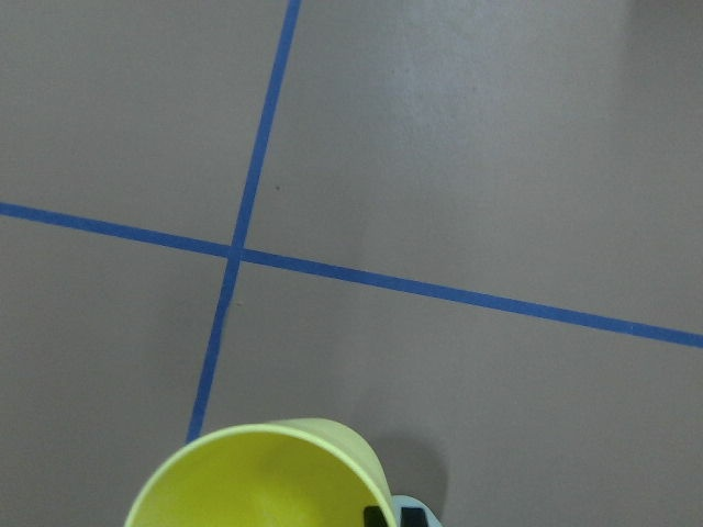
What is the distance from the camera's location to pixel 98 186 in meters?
0.392

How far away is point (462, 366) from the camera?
15.05 inches

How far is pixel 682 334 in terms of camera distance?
1.254ft

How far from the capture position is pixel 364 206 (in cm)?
39.0

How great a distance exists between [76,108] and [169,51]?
8.6 centimetres

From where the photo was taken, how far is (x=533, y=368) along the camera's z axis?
38.2 cm

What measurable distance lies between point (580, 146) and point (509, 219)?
0.080 meters

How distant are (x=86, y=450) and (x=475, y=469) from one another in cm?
29.1

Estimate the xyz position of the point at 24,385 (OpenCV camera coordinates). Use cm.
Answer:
(-24.8, 9.4, 38.2)

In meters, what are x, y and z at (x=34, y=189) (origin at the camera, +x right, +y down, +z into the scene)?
(-0.246, -0.056, 0.392)

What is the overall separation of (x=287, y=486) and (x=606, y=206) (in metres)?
0.325

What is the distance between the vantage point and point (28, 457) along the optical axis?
0.379 m

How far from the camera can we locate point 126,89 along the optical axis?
15.63 inches

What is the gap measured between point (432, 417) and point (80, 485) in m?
0.268

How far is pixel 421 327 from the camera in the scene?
1.261ft

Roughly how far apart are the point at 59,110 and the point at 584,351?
446 millimetres

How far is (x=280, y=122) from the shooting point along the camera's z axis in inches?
15.55

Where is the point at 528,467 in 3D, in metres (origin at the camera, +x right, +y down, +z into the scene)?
(0.132, 0.153, 0.377)
